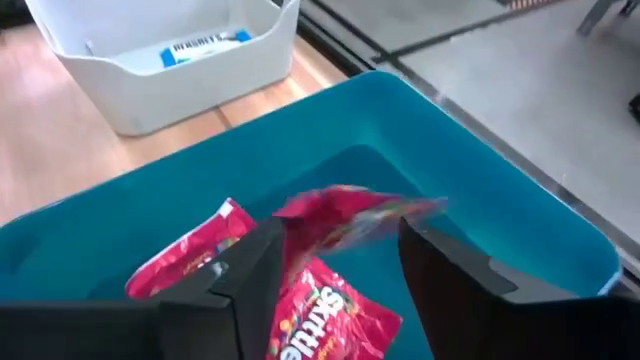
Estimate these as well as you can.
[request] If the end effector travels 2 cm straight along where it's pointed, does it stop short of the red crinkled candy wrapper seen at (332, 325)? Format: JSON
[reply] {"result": true}
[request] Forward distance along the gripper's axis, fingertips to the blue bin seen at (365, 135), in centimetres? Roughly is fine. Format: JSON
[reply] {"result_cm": 17}
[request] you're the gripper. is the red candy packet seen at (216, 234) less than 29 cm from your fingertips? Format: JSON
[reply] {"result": true}
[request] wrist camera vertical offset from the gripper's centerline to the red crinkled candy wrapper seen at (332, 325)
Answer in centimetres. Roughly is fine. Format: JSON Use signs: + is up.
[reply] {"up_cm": -9}
